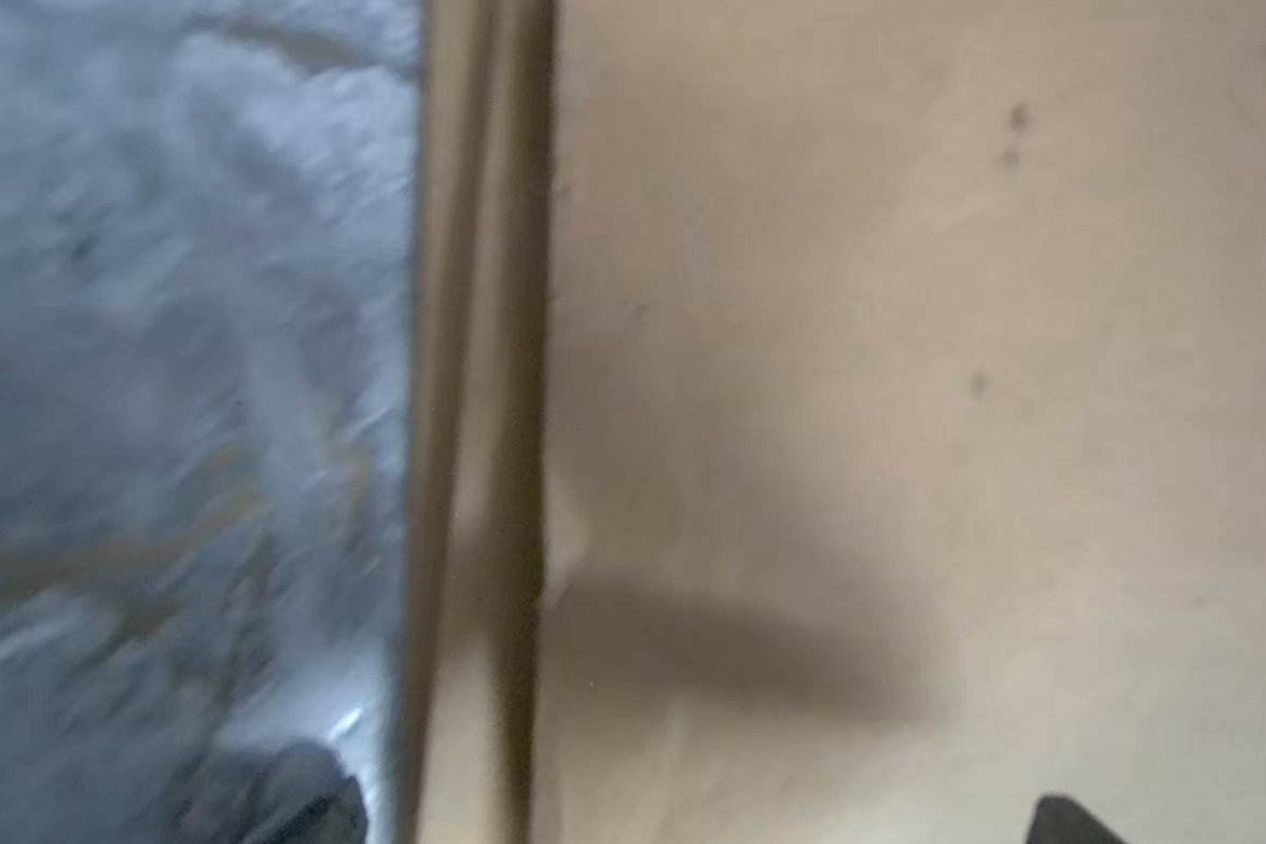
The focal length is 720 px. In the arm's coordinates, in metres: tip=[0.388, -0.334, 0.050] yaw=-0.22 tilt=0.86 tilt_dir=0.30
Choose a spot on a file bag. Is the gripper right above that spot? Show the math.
File bag: pixel (1132, 384)
Where the gripper would land: (579, 769)
Error right in the picture ≈ 0.074 m
Error up in the picture ≈ 0.055 m
Picture right, in the arm's axes = (cos(yaw), sin(yaw)) = (cos(-0.22), sin(-0.22)) = (0.976, -0.218)
Picture up, in the arm's axes = (-sin(yaw), cos(yaw)) = (0.218, 0.976)
Move = error right × picture right + error up × picture up = 0.074 × (0.976, -0.218) + 0.055 × (0.218, 0.976) = (0.084, 0.038) m
Goal = tip + move = (0.388, -0.334) + (0.084, 0.038) = (0.472, -0.296) m
Distance to move = √(0.084² + 0.038²) = 0.092 m
Lined up (within 0.02 m)? 0.092 ≥ 0.02, so no
